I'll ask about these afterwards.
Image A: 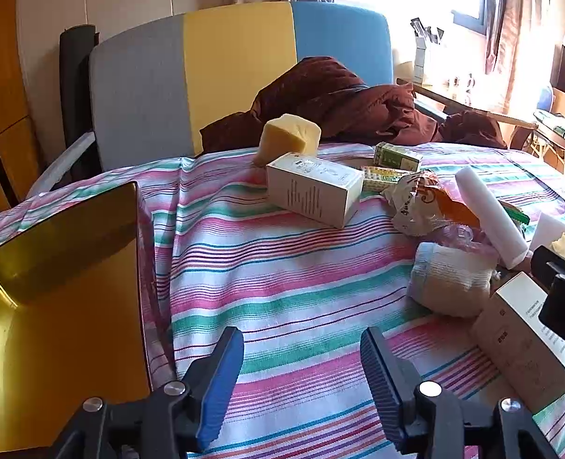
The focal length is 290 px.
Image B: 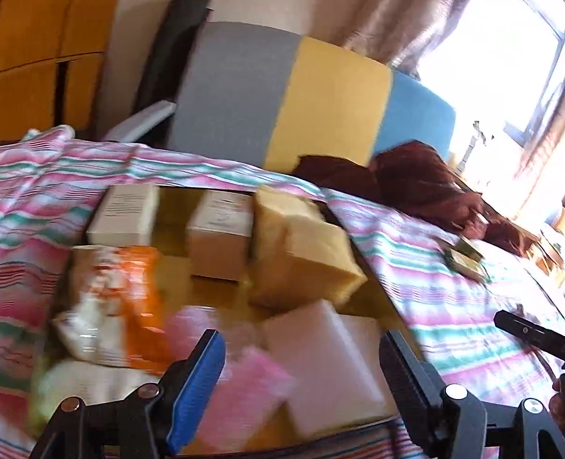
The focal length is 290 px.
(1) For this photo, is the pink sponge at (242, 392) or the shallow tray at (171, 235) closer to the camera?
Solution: pink sponge
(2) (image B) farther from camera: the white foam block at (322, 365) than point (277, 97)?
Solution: no
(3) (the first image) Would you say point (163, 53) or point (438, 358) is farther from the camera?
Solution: point (163, 53)
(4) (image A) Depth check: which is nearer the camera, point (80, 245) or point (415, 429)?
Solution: point (415, 429)
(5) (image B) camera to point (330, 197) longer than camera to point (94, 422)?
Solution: yes
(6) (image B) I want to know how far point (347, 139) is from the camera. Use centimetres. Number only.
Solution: 103
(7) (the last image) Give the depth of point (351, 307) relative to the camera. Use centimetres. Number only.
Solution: 28
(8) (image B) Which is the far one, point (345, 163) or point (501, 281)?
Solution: point (345, 163)
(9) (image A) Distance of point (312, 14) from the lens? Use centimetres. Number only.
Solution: 82
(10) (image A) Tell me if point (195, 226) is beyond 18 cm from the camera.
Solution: yes
